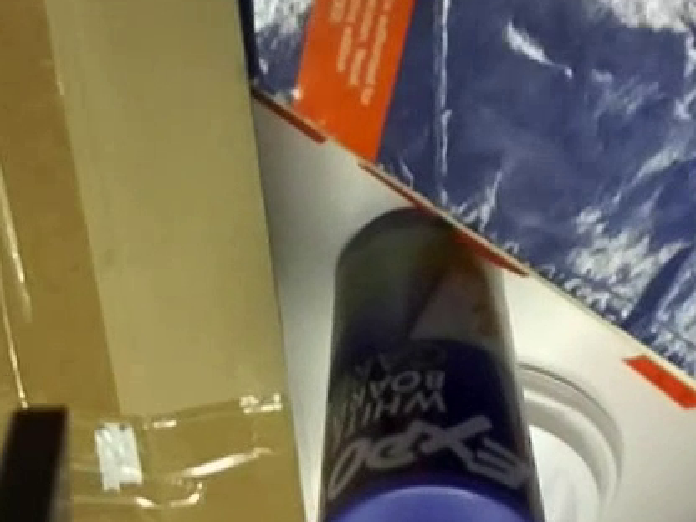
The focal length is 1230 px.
<question>When you look at this picture and think about how far things are from the camera, which would you say is nearer, point column 434, row 49 or point column 437, row 479?</question>
<answer>point column 437, row 479</answer>
<question>At which pixel can you see the blue bottle, and how far away, in centimetres? Not visible? Then just say "skip".</question>
<answer>column 427, row 429, 27 cm</answer>
<question>Estimate the distance between the camera and point column 298, row 59. Measure in centimetres. Round it.</question>
<answer>31 cm</answer>
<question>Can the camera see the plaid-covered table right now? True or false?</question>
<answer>false</answer>
